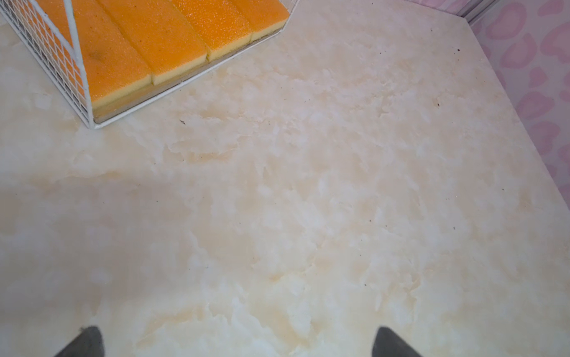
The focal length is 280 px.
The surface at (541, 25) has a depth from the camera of 68.0 cm.
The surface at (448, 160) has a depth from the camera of 48.9 cm.
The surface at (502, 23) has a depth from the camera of 73.0 cm.
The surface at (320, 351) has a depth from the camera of 27.4 cm.
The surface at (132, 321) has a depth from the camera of 20.6 cm.
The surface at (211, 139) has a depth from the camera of 30.1 cm.
